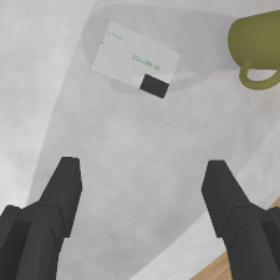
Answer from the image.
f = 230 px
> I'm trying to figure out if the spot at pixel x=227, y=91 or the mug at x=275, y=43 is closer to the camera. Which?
the mug at x=275, y=43
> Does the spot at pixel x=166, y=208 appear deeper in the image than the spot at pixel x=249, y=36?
yes
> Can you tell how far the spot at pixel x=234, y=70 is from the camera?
268 mm
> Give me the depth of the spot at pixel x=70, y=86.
213 mm
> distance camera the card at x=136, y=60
225 mm
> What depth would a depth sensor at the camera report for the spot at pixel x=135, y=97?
237 mm
